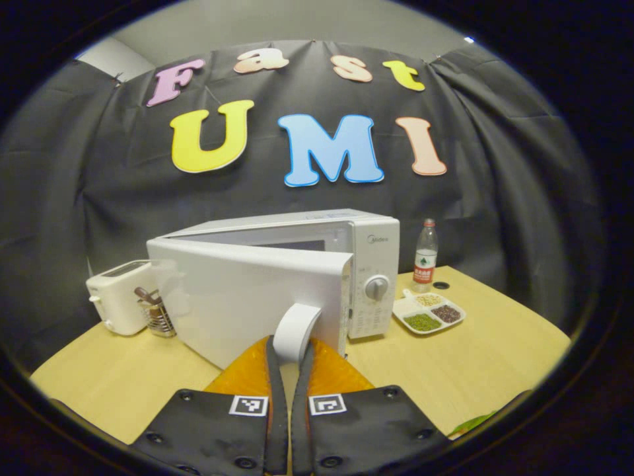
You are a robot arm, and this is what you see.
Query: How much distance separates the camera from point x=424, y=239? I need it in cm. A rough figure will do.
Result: 54 centimetres
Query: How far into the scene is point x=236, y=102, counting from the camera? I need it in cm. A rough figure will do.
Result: 62 centimetres
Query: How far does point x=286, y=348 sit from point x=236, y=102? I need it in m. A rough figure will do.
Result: 0.89 metres
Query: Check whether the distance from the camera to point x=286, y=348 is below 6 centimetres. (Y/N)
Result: N
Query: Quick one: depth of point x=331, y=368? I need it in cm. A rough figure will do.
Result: 10 centimetres
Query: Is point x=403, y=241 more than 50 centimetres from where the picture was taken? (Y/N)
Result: Y
